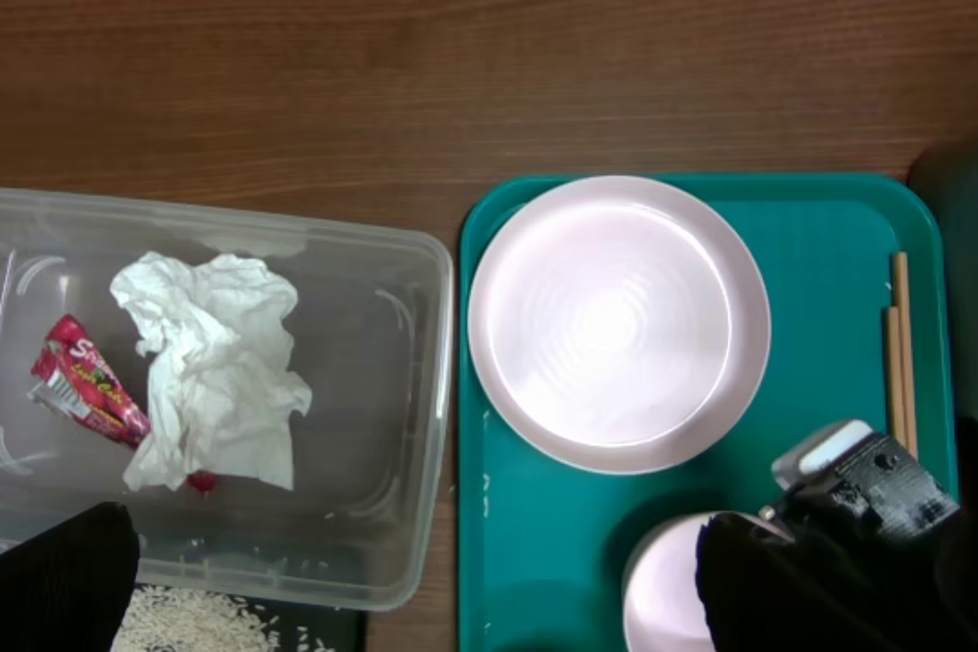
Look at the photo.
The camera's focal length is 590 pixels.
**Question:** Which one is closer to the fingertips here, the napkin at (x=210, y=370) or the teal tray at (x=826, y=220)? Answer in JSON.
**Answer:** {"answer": "napkin"}

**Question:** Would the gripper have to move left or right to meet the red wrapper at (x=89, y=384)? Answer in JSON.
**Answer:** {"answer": "left"}

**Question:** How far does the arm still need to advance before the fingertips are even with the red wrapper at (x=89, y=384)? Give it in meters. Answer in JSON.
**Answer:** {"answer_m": 0.229}

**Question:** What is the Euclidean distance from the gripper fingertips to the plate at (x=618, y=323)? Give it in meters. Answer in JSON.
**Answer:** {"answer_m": 0.319}

